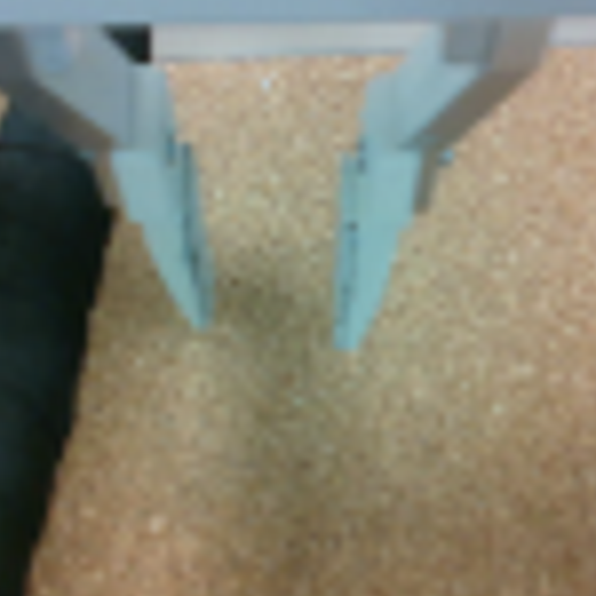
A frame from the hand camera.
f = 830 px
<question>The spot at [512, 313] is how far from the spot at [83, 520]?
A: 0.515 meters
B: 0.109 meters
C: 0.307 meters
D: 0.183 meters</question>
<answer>D</answer>
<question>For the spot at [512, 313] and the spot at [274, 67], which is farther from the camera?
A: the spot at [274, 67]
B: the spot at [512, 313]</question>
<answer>A</answer>
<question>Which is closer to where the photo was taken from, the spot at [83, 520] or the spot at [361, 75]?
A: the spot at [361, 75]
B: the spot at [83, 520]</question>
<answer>B</answer>
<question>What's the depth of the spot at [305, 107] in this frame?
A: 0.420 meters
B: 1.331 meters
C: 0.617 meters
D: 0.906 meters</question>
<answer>A</answer>
